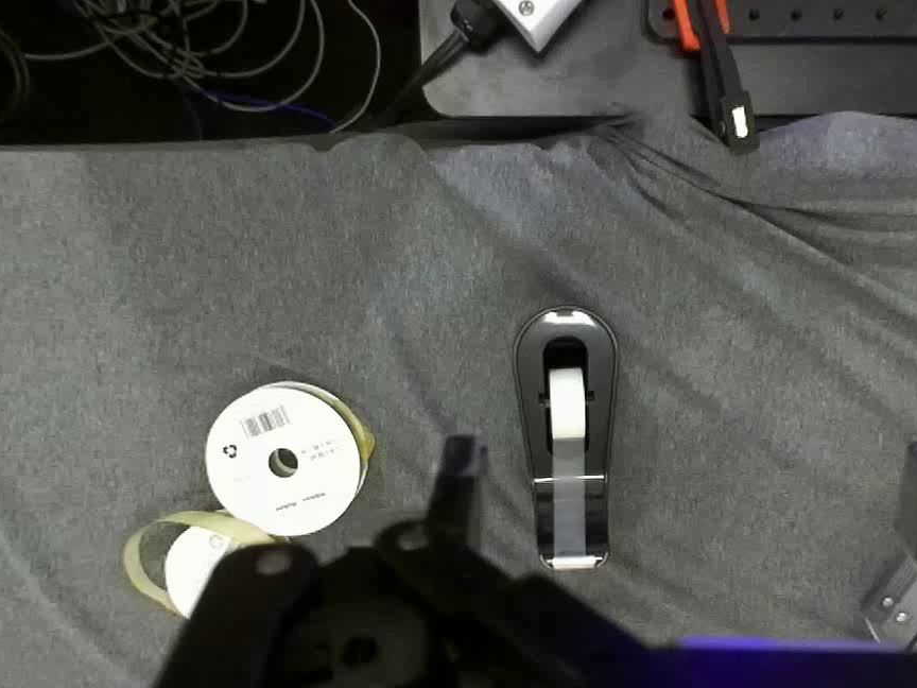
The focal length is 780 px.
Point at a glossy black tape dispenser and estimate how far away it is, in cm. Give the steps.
Location: (601, 436)
Opposite edges: (566, 306), (566, 570)
Apparent span = 570 - 306 = 264 px
True span ≈ 15.8 cm
Distance from the camera = focal length · true span / apparent span = 780 · 15.8 / 264 = 46.7 cm
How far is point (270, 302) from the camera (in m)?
0.506
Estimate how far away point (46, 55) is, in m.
0.819
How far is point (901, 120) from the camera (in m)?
0.479
